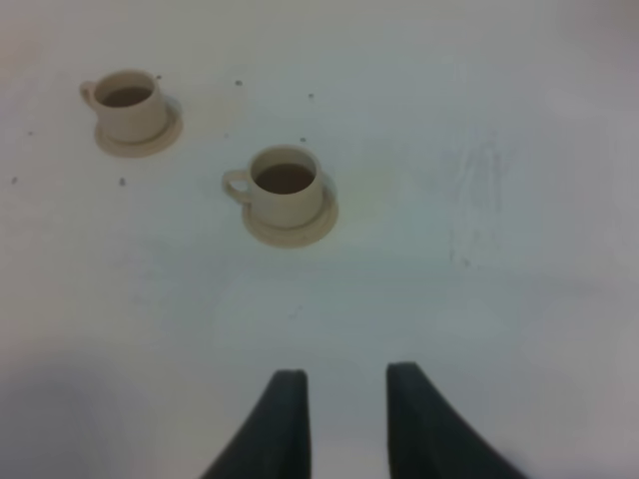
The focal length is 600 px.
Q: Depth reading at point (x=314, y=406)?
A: Close to 0.383 m.
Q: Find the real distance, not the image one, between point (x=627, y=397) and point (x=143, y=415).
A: Looks like 0.338 m.
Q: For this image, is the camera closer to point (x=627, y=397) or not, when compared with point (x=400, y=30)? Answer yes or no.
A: yes
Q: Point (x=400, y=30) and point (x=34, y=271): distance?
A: The distance is about 0.438 m.
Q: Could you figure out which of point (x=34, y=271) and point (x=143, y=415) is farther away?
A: Point (x=34, y=271) is the more distant one.
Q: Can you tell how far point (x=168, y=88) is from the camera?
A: 0.599 m.
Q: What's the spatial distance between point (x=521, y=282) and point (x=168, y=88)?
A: Just about 0.382 m.
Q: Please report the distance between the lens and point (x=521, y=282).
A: Roughly 0.439 m from the viewpoint.
